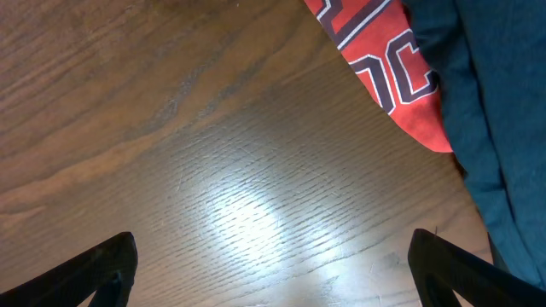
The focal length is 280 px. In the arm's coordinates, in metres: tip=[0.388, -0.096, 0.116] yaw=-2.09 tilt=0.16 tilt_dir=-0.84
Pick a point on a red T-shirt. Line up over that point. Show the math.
Red T-shirt: pixel (364, 24)
Going straight down, the gripper lands at: (263, 152)
Gap right in the image ≈ 0.067 m
Gap up in the image ≈ 0.091 m
Image right, in the arm's axes = (cos(yaw), sin(yaw)) = (cos(-2.09), sin(-2.09)) = (-0.496, -0.868)
Image up, in the arm's axes = (-sin(yaw), cos(yaw)) = (0.868, -0.496)
Move = gap right × image right + gap up × image up = 0.067 × (-0.496, -0.868) + 0.091 × (0.868, -0.496) = (0.046, -0.103) m
Goal = tip + move = (0.388, -0.096) + (0.046, -0.103) = (0.434, -0.199) m
Distance to move = √(0.046² + (-0.103)²) = 0.113 m
Already lined up (within 0.02 m)? 0.113 ≥ 0.02, so no
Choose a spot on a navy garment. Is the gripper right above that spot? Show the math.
Navy garment: pixel (480, 37)
Going straight down, the gripper lands at: (263, 152)
Gap right in the image ≈ 0.124 m
Gap up in the image ≈ 0.080 m
Image right, in the arm's axes = (cos(yaw), sin(yaw)) = (cos(-2.09), sin(-2.09)) = (-0.496, -0.868)
Image up, in the arm's axes = (-sin(yaw), cos(yaw)) = (0.868, -0.496)
Move = gap right × image right + gap up × image up = 0.124 × (-0.496, -0.868) + 0.080 × (0.868, -0.496) = (0.008, -0.147) m
Goal = tip + move = (0.388, -0.096) + (0.008, -0.147) = (0.396, -0.243) m
Distance to move = √(0.008² + (-0.147)²) = 0.147 m
Lined up (within 0.02 m)? 0.147 ≥ 0.02, so no
